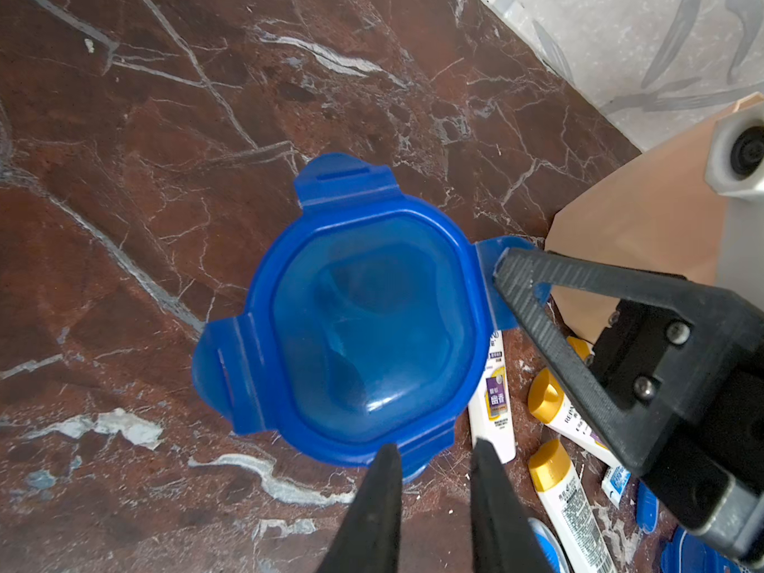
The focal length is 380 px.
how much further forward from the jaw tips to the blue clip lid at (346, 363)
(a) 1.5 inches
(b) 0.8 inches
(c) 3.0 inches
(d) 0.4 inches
a

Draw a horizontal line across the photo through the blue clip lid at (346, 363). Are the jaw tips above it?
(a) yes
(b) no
b

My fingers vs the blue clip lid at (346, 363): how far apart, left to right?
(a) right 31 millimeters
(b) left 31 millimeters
b

